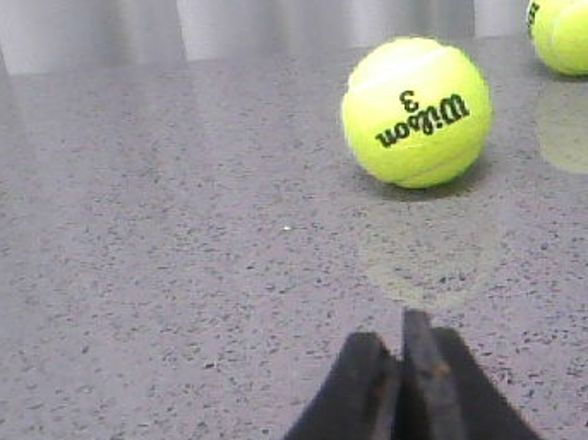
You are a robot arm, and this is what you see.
foreground pick, the spot at pixel column 59, row 386 vs the spot at pixel column 48, row 243: spot at pixel column 59, row 386
the spot at pixel column 235, row 21 distance from lens (cm): 67.6
the spot at pixel column 304, row 242 range from camera (cm): 35.7
camera depth of the spot at pixel column 336, row 84 (cm): 57.5
the spot at pixel column 525, row 182 depth (cm): 37.8
